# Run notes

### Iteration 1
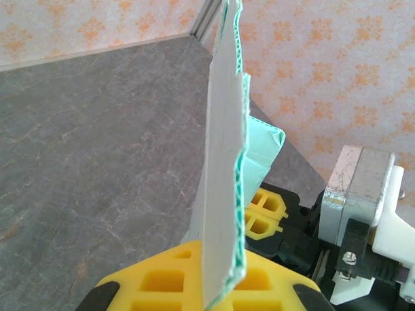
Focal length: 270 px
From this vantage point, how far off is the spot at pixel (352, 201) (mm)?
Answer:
119

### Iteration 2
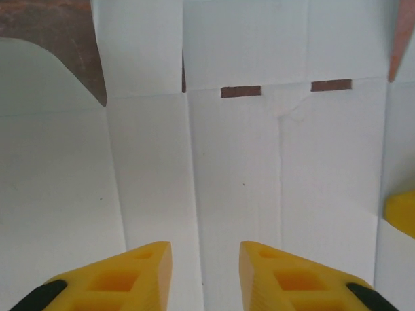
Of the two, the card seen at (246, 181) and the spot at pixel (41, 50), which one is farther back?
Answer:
spot at pixel (41, 50)
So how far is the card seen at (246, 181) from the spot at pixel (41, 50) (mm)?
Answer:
156
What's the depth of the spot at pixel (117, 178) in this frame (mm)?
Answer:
146
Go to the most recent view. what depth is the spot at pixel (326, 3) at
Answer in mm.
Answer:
125
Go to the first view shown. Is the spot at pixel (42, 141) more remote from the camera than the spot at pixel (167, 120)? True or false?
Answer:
False
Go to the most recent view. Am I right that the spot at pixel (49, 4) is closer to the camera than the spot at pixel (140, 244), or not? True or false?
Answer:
False
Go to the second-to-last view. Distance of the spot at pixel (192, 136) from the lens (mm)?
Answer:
559
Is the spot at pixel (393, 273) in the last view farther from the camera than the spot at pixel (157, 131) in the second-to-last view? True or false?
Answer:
False
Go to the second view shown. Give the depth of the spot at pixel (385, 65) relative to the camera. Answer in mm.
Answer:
133
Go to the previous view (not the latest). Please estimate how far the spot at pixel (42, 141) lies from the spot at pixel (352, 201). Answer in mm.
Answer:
431
